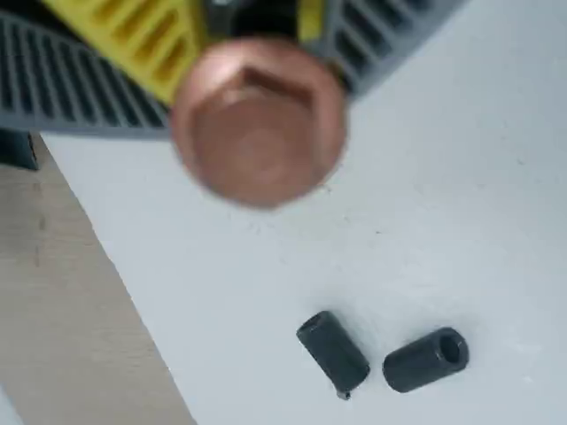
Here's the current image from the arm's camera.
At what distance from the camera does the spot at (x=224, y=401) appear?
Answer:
243 millimeters
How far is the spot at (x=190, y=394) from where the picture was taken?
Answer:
238 millimeters
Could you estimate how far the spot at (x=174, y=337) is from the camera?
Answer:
256 millimeters
